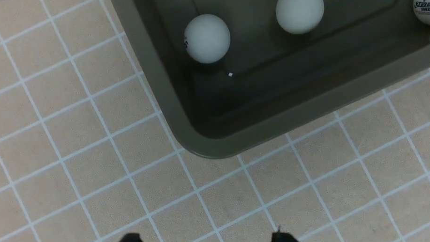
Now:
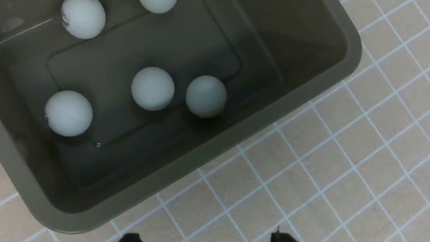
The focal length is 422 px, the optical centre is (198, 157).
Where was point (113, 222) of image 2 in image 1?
[239, 157]
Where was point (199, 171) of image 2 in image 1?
[334, 113]
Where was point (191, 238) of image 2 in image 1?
[317, 182]
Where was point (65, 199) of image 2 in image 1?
[201, 125]
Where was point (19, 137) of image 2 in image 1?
[163, 57]
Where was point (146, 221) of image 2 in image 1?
[272, 158]
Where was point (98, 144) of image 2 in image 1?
[230, 75]
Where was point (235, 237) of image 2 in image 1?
[366, 187]
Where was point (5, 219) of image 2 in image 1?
[139, 139]
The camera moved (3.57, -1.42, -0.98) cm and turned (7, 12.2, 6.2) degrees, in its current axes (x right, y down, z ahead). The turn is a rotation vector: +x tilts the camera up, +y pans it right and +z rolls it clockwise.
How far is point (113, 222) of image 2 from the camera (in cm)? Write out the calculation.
Match in image 1: (239, 157)
Lens distortion: small
Corrected for the turn = (239, 157) rotated by (-7, -12.2, -6.2) degrees = (151, 209)
Shift in x = 151 − 113 = 38 px
Pixels from centre = 151 − 198 = -47 px
Depth = (focal length × move right − pixels from centre × move ahead) / shift = (422 × 3.57 − (-47) × (-0.98)) / 38 = (1506.54 − 46.06) / 38 = 1460.48 / 38 = 38.4 cm
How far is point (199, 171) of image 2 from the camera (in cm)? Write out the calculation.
Match in image 1: (334, 113)
Lens distortion: small
Corrected for the turn = (334, 113) rotated by (-7, -12.2, -6.2) degrees = (237, 157)
Shift in x = 237 − 199 = 38 px
Pixels from centre = 237 − 198 = 39 px
Depth = (focal length × move right − pixels from centre × move ahead) / shift = (422 × 3.57 − 39 × (-0.98)) / 38 = (1506.54 − (-38.22)) / 38 = 1544.76 / 38 = 40.7 cm
